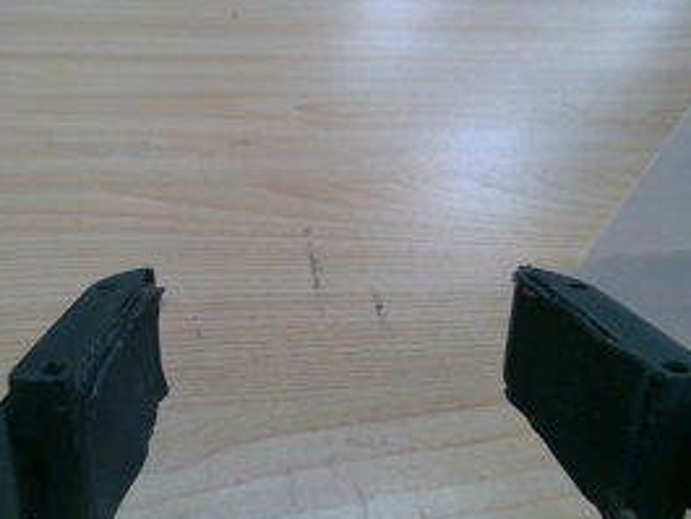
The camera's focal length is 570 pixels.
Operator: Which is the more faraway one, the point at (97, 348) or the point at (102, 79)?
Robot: Looks like the point at (102, 79).
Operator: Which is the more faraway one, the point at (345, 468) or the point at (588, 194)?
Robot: Looks like the point at (588, 194).
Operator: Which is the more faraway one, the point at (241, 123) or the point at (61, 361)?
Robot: Looks like the point at (241, 123).
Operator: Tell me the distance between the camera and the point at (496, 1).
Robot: Somewhere near 395 mm.
